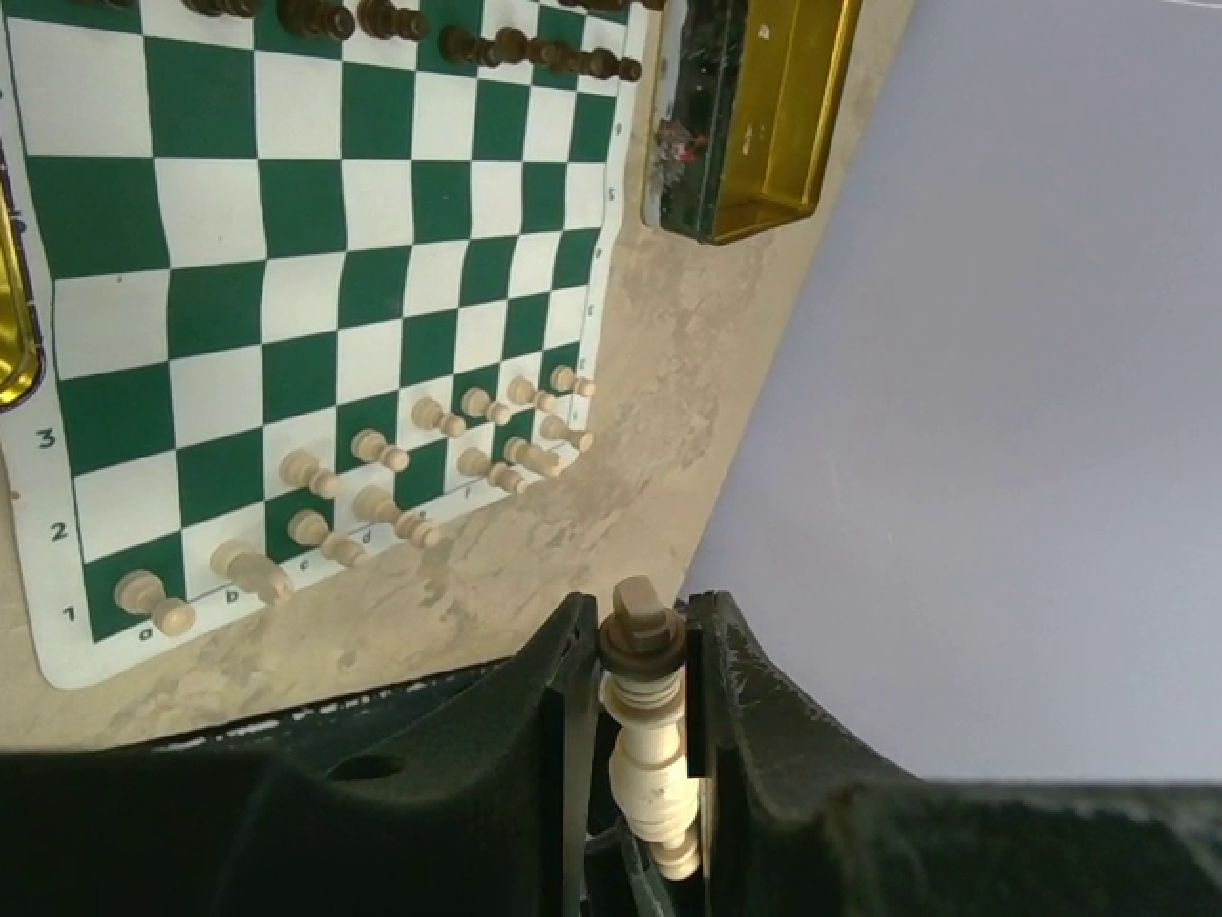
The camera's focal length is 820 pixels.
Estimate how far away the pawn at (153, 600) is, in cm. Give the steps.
Real size ≈ 3.3 cm
Edge pixels: (121, 581), (191, 624)
Size in the image = sqrt((191 - 121)^2 + (624 - 581)^2) = 82 px
Distance = focal length * real size / size in the image = 820 * 3.3 / 82 = 33.0 cm
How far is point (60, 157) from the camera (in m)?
0.249
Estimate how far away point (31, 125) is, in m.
0.240
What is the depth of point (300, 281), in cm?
33.7
